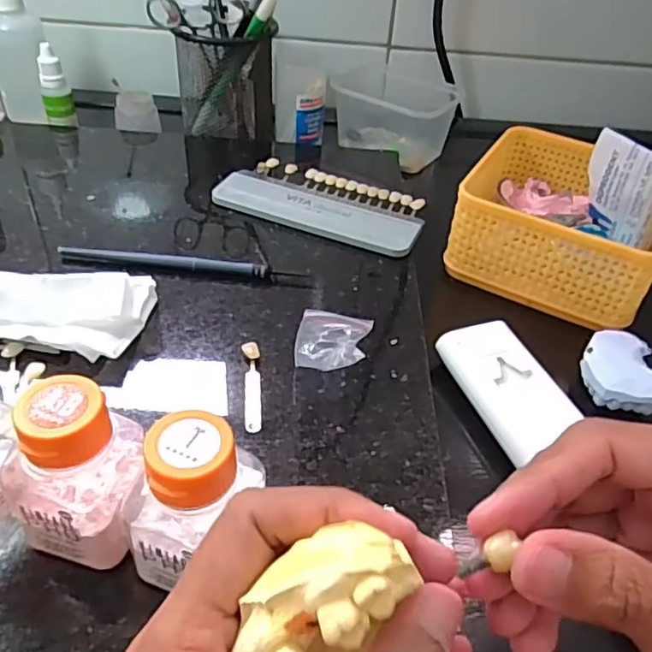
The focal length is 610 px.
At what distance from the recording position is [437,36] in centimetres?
57.6

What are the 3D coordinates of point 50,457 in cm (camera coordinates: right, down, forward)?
(-8.9, 4.2, 19.8)

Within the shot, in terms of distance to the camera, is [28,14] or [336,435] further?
[28,14]

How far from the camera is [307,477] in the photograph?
10.78 inches

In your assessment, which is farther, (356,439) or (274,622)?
(356,439)

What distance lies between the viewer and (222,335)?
34.0 cm

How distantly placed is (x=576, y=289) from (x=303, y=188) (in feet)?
0.672

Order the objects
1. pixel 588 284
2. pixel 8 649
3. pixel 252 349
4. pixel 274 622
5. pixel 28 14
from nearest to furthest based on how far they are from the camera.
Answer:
pixel 274 622, pixel 8 649, pixel 252 349, pixel 588 284, pixel 28 14

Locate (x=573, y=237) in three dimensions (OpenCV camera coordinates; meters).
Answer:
(0.149, -0.053, 0.368)

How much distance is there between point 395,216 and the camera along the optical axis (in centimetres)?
43.6

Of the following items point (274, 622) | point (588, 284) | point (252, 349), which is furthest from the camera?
point (588, 284)

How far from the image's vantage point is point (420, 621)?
0.151 meters

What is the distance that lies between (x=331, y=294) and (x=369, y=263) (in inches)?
1.67

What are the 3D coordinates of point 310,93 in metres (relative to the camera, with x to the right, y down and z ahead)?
(-0.013, -0.196, 0.515)

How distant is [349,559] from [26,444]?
120 mm

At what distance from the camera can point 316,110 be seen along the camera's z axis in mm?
524

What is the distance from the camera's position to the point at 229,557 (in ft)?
0.504

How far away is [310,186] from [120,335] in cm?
20.3

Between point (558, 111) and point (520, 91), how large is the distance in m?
0.047

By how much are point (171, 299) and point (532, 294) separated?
0.232 metres

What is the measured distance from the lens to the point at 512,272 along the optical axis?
40.1 centimetres

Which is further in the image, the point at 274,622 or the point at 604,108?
the point at 604,108

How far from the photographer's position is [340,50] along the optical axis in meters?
0.603
